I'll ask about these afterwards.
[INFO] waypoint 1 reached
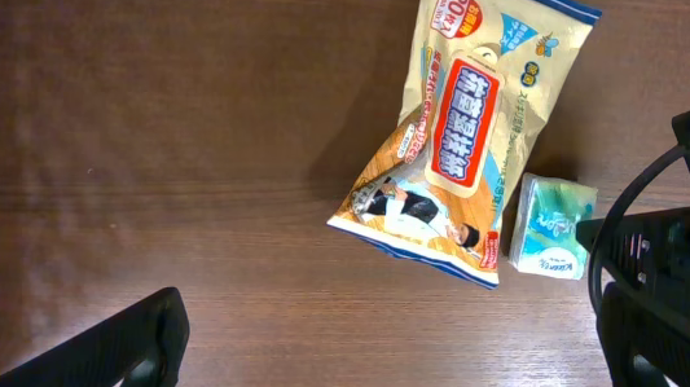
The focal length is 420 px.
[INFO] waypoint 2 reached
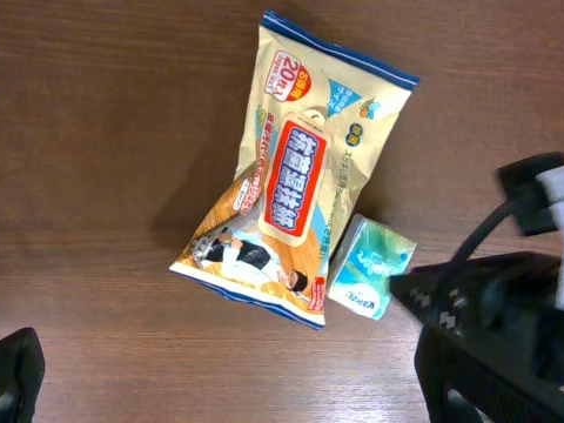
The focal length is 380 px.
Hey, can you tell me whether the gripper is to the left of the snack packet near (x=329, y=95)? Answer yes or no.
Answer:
yes
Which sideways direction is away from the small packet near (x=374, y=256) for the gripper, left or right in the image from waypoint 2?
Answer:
left
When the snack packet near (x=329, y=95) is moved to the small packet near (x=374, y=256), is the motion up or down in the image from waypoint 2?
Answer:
down
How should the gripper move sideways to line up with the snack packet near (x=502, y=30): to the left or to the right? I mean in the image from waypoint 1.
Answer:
right
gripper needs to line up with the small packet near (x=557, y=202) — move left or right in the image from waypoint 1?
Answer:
right
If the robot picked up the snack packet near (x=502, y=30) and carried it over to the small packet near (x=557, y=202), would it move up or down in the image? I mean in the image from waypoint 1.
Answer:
down
